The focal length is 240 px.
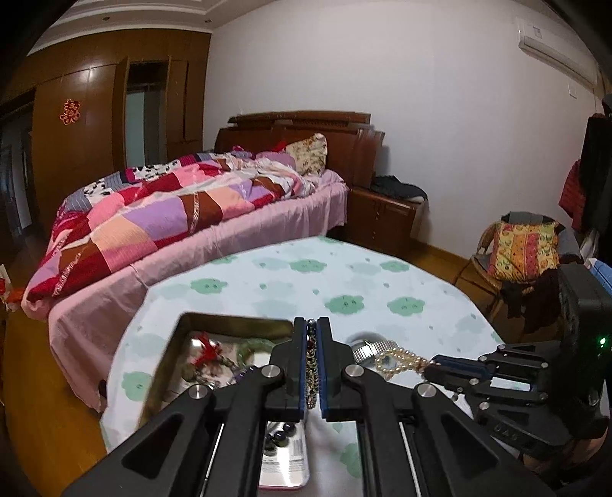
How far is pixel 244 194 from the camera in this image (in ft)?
3.790

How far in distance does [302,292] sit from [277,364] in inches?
12.22

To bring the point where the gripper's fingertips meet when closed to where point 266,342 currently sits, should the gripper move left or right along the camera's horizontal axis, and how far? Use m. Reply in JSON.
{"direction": "left", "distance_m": 0.053}

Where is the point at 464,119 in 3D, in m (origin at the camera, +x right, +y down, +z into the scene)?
(1.192, -1.110, 1.253)

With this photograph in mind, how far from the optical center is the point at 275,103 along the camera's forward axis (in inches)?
83.29

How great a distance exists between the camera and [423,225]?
1.811 m

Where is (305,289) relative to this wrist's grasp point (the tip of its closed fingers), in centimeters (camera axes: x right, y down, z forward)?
(-0.6, 1.0, 27.1)

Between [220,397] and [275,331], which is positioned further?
[275,331]

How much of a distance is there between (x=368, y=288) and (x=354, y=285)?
26 millimetres

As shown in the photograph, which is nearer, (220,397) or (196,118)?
(220,397)

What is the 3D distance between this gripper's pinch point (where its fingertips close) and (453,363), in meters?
0.136

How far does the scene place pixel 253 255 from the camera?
0.473 meters

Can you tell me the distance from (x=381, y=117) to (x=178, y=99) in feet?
8.908

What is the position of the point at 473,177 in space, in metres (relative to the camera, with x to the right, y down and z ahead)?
(1.280, -0.667, 1.414)

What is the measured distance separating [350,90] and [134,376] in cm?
228.7

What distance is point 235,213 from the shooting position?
104.7cm

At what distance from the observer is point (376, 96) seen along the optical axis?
1.558m

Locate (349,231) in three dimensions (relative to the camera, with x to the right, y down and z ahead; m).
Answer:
(0.317, -0.251, 1.806)

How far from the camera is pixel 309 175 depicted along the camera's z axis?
5.489 feet

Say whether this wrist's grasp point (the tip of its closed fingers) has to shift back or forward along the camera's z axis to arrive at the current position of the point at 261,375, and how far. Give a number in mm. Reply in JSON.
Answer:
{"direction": "back", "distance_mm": 56}

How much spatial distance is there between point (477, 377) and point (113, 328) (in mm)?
924

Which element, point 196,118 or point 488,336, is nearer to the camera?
point 488,336

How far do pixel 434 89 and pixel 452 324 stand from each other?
1901 mm

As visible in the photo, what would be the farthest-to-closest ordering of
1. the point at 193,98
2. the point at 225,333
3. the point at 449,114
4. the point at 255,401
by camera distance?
the point at 193,98 > the point at 449,114 > the point at 225,333 > the point at 255,401

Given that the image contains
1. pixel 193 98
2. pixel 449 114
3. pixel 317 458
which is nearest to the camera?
pixel 317 458

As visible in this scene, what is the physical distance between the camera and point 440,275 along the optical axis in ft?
5.249

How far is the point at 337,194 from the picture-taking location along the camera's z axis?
1596mm
